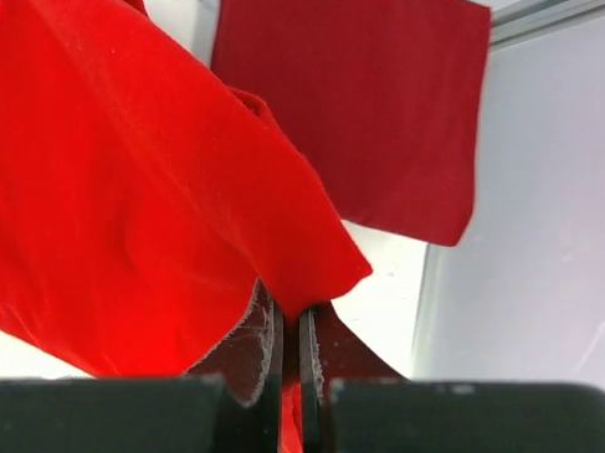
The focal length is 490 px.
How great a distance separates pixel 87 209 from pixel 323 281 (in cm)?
19.2

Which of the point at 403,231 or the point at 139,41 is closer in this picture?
the point at 139,41

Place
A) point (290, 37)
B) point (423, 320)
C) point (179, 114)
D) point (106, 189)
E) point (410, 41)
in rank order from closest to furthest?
1. point (179, 114)
2. point (106, 189)
3. point (290, 37)
4. point (410, 41)
5. point (423, 320)

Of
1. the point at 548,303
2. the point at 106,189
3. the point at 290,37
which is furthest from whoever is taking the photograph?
the point at 548,303

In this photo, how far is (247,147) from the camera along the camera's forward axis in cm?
13.5

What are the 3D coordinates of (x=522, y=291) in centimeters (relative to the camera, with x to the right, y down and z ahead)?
(20.7, 6.1, 45.6)

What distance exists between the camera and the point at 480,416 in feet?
0.11

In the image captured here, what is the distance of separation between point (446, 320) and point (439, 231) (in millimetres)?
147

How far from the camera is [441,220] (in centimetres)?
41.0

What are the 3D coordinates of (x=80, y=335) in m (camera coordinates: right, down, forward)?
(-0.125, 0.061, 0.271)

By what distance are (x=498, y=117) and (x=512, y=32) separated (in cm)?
8.7

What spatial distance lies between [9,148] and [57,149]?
0.03 metres

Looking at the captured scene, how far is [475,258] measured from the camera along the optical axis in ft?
1.66

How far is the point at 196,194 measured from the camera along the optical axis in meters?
0.15

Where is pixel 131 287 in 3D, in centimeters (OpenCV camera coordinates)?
(-9.3, 3.3, 26.3)

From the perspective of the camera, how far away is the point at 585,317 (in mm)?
404

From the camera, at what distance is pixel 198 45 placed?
0.35 m

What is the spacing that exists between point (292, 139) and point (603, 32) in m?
0.32

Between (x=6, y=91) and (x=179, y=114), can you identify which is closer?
(x=179, y=114)

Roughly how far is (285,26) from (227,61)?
0.170 feet

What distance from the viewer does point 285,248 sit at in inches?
5.03

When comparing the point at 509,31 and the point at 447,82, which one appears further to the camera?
the point at 509,31

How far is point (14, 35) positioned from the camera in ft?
0.91
